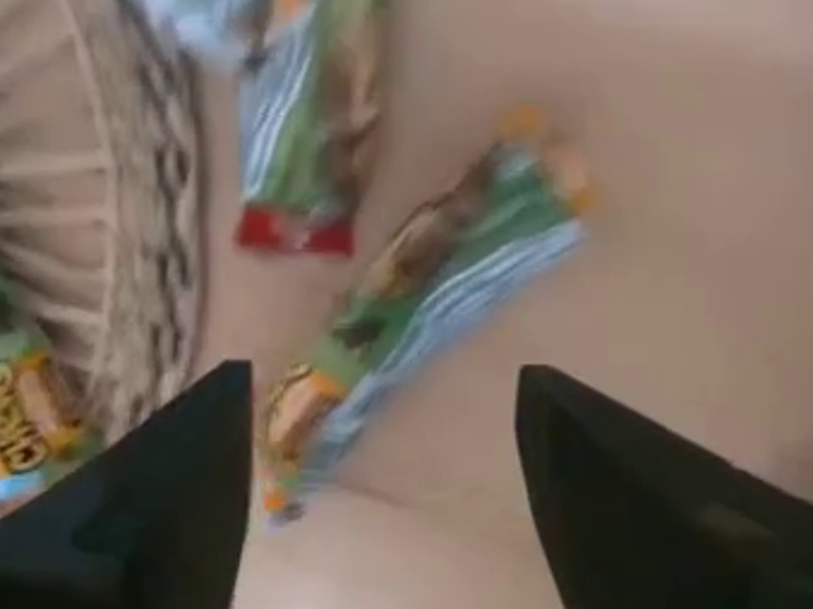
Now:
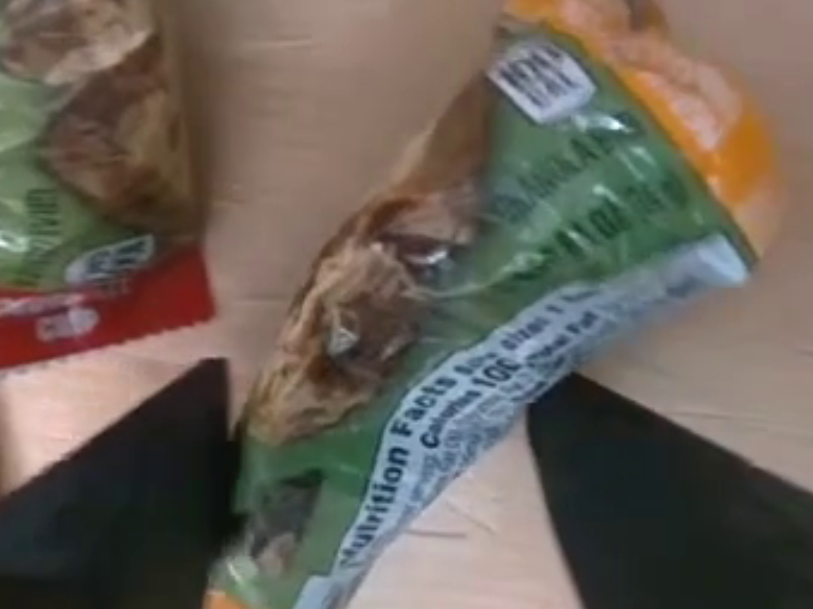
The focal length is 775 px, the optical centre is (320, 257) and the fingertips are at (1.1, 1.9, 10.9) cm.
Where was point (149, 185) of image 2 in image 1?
[346, 176]
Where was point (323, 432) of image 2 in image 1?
[392, 300]
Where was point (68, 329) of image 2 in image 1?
[290, 237]
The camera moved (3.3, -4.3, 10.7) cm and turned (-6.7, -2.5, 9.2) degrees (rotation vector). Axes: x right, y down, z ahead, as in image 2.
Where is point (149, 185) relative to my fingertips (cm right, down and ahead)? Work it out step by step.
Same point in image 1: (346, 176)
Lens distortion: small
Corrected for the turn = (346, 176) rotated by (6.7, 2.5, -9.2) degrees = (360, 77)
Disparity in x = 360 - 149 = 211 px
Pixels from centre = 360 - 320 = 40 px
Depth = (focal length · move right - pixels from centre · move ahead) / disparity = (775 · 3.3 - 40 · 10.7) / 211 = (2557.5 - 428) / 211 = 2129.5 / 211 = 10.1 cm
Right of the camera = (x - centre x) · depth / focal length = (149 - 320) · 10.1 / 775 = -2.2 cm
Down from the camera = (y - centre y) · depth / focal length = (185 - 257) · 10.1 / 775 = -0.9 cm
From the fingertips = (right, down, depth) - fingertips = (-2.2, -0.9, 10.1) - (1.1, 1.9, 10.9) = (-3.3, -2.8, -0.8) cm
Between the fingers? no
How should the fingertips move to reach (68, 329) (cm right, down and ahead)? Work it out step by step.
Same point in image 1: (290, 237)
Lens distortion: small
Corrected for the turn = (290, 237) rotated by (6.7, 2.5, -9.2) degrees = (313, 148)
Disparity in x = 313 - 68 = 245 px
Pixels from centre = 313 - 320 = -7 px
Depth = (focal length · move right - pixels from centre · move ahead) / disparity = (775 · 3.3 - (-7) · 10.7) / 245 = (2557.5 - (-74.9)) / 245 = 2632.4 / 245 = 10.7 cm
Right of the camera = (x - centre x) · depth / focal length = (68 - 320) · 10.7 / 775 = -3.5 cm
Down from the camera = (y - centre y) · depth / focal length = (329 - 257) · 10.7 / 775 = 1.0 cm
From the fingertips = (right, down, depth) - fingertips = (-3.5, 1.0, 10.7) - (1.1, 1.9, 10.9) = (-4.6, -0.9, -0.2) cm
Between the fingers? maybe
